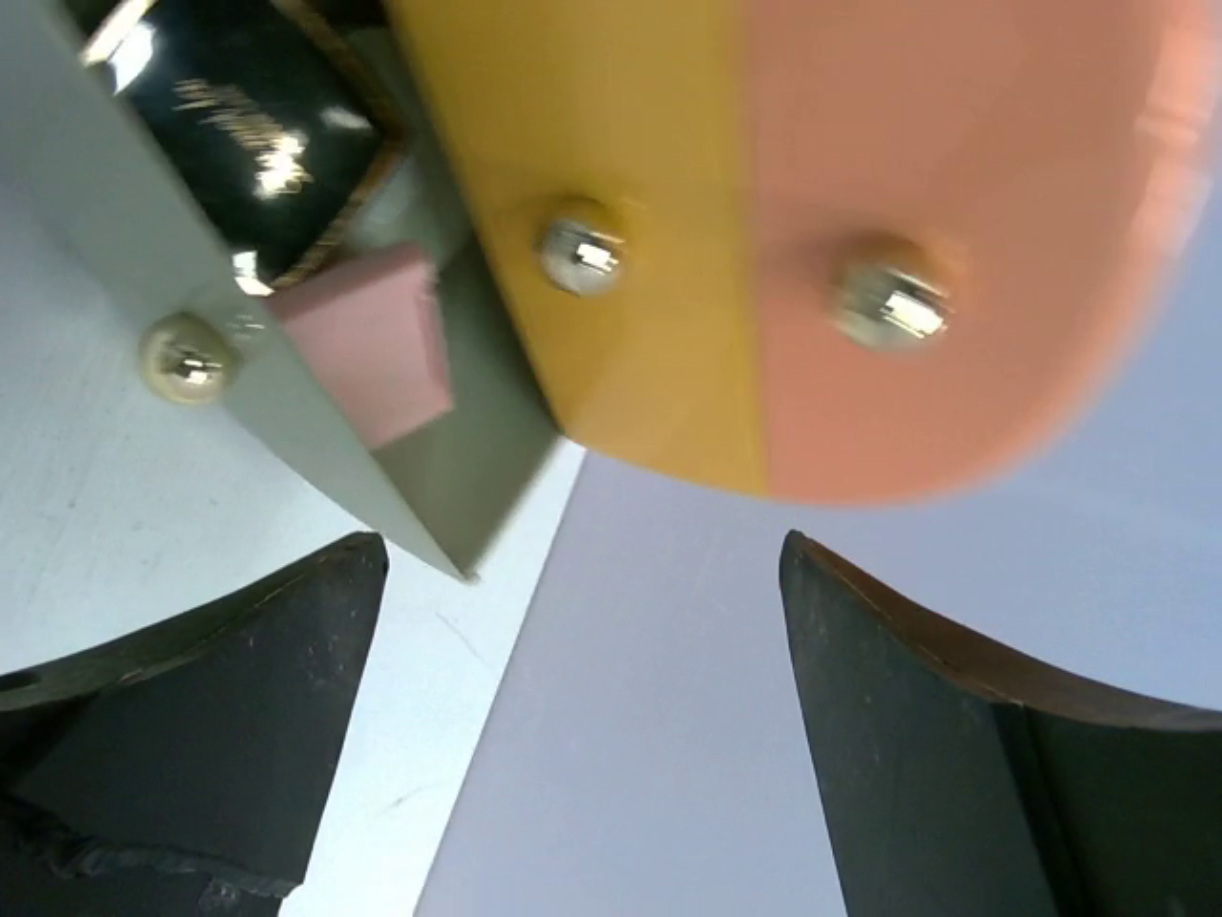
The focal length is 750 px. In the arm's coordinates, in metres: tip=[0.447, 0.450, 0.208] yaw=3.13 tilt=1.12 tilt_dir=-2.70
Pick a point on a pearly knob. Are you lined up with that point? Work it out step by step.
Pearly knob: pixel (186, 360)
Spot straight below the gripper: (79, 393)
Offset right in the image ≈ -0.003 m
Offset up in the image ≈ 0.023 m
Image right, in the arm's axes = (cos(yaw), sin(yaw)) = (cos(3.13), sin(3.13)) = (-1.000, 0.012)
Image up, in the arm's axes = (-sin(yaw), cos(yaw)) = (-0.012, -1.000)
Move = offset right · image right + offset up · image up = -0.003 · (-1.000, 0.012) + 0.023 · (-0.012, -1.000) = (0.003, -0.023) m
New position = tip + move = (0.447, 0.450) + (0.003, -0.023) = (0.450, 0.427) m
Length of the move = √(0.003² + (-0.023)²) = 0.023 m
Lined up (within 0.02 m)? 0.023 ≥ 0.02, so no
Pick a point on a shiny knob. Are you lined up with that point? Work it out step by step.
Shiny knob: pixel (581, 251)
Spot straight below the gripper: (79, 393)
Offset right in the image ≈ 0.051 m
Offset up in the image ≈ 0.047 m
Image right, in the arm's axes = (cos(yaw), sin(yaw)) = (cos(3.13), sin(3.13)) = (-1.000, 0.012)
Image up, in the arm's axes = (-sin(yaw), cos(yaw)) = (-0.012, -1.000)
Move = offset right · image right + offset up · image up = 0.051 · (-1.000, 0.012) + 0.047 · (-0.012, -1.000) = (-0.052, -0.046) m
New position = tip + move = (0.447, 0.450) + (-0.052, -0.046) = (0.395, 0.404) m
Length of the move = √((-0.052)² + (-0.046)²) = 0.069 m
Lined up (within 0.02 m)? 0.069 ≥ 0.02, so no
